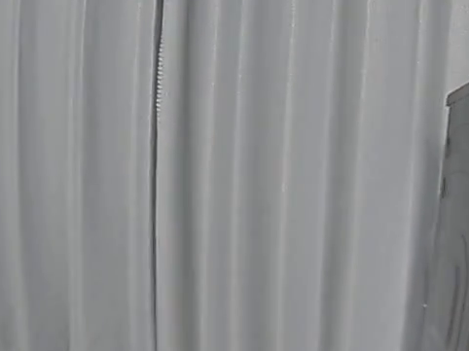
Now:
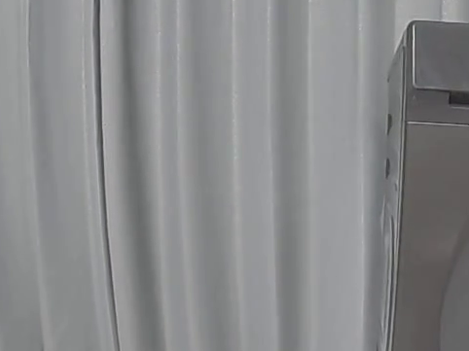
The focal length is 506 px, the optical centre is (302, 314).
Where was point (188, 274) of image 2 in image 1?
[233, 278]
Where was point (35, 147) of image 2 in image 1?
[84, 141]
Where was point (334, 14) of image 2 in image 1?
[393, 35]
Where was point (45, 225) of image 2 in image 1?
[88, 220]
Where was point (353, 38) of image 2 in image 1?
[411, 60]
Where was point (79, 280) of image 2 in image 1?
[118, 278]
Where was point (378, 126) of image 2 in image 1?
[431, 147]
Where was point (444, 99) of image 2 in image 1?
out of view
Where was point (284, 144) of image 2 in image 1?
[337, 157]
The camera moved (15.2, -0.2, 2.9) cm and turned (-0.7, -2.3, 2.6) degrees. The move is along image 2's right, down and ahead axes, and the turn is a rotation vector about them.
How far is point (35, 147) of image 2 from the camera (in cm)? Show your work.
Same point in image 1: (84, 141)
Lens distortion: too large to triangulate
Depth ≈ 110.7 cm
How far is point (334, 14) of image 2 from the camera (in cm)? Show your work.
Same point in image 1: (393, 35)
Lens distortion: too large to triangulate
Depth ≈ 101.2 cm
